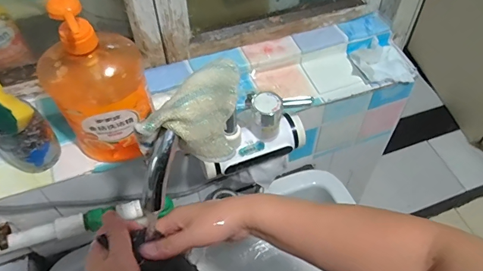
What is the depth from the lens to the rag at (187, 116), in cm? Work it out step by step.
Opposite edges: (134, 125), (226, 125)
Physical span across the line of sight: about 9.6 cm
Apparent span = 226 - 134 = 92 px
Focal length: about 390 px
Distance from the camera = focal length * physical span / apparent span = 390 * 9.6 / 92 = 40.7 cm
